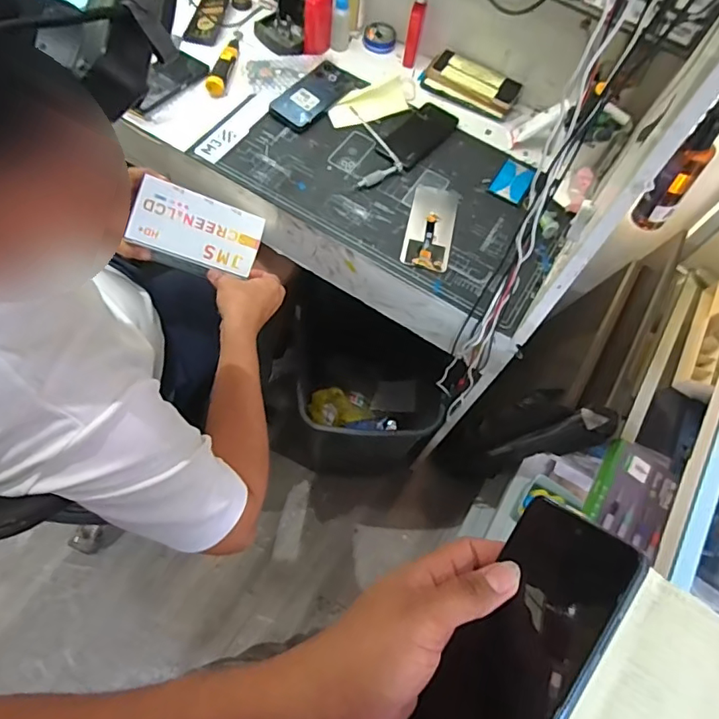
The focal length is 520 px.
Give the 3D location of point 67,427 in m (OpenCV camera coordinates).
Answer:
(-0.232, 0.054, 0.409)

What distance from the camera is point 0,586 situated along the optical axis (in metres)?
1.202

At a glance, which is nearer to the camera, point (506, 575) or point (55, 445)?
point (506, 575)

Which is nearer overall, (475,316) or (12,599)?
(475,316)

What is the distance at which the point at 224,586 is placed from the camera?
125.6 centimetres

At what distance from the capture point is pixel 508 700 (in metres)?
0.304

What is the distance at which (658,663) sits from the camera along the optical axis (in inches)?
10.31

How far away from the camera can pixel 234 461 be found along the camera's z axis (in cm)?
64.0

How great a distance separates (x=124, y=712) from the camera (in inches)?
10.30

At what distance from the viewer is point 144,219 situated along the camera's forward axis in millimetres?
716

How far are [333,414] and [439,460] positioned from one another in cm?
33.4

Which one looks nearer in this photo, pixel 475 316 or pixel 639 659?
pixel 639 659

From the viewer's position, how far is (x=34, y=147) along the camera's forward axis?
356 mm

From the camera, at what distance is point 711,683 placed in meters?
0.251

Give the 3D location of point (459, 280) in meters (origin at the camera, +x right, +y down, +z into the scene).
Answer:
(0.151, -0.120, 0.783)

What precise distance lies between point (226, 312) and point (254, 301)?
4.0cm

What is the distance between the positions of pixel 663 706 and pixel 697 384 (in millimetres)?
762

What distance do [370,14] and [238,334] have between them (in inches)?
27.77

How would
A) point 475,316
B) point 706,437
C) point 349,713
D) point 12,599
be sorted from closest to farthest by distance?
point 349,713 < point 706,437 < point 475,316 < point 12,599

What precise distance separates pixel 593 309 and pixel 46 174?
0.939 metres

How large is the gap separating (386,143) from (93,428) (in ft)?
2.182

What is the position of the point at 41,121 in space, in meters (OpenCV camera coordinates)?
(-0.214, -0.160, 0.347)

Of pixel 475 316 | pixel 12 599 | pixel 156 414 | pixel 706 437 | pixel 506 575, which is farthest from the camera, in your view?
pixel 12 599
